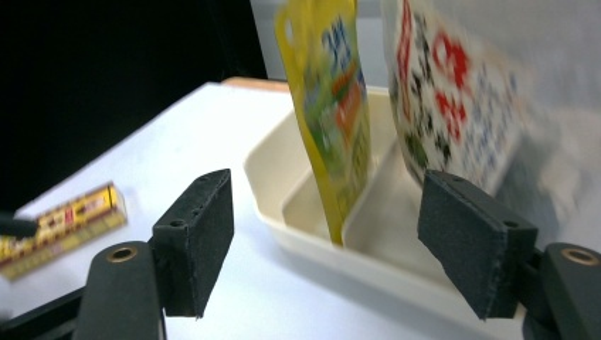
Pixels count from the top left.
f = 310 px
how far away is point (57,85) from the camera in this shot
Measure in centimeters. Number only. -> 113.9
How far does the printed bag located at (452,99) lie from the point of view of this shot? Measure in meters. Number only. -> 0.141
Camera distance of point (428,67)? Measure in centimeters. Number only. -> 14.9
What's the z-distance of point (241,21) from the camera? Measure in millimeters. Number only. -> 1360
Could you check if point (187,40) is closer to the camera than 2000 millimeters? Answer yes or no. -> yes
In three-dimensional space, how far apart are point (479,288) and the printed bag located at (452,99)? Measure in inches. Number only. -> 3.7
